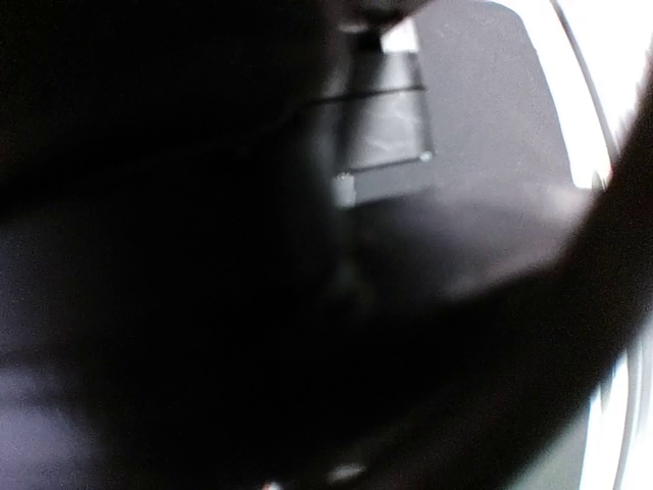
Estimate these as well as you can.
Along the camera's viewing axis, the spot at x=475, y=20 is 0.12 m out.
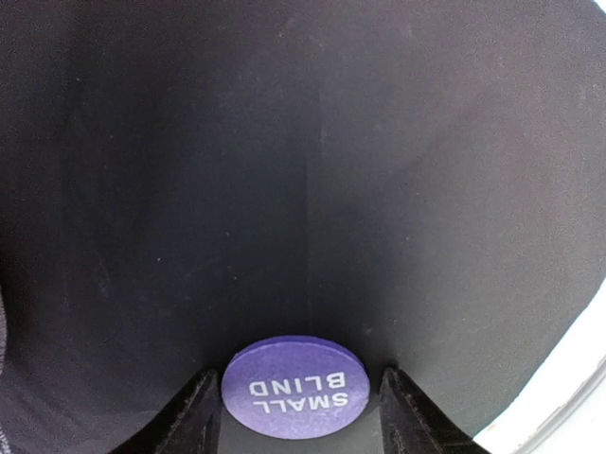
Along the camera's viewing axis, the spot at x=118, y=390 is 0.10 m out.
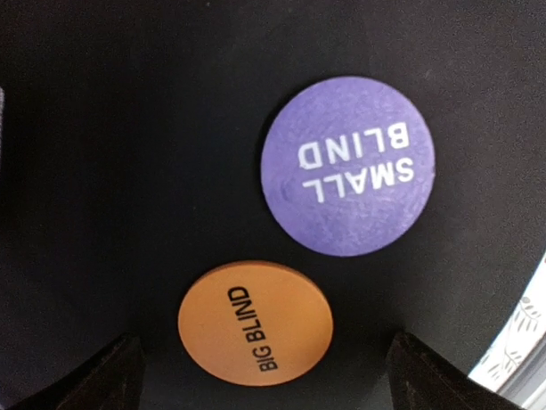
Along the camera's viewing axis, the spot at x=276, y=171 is 0.08 m out.
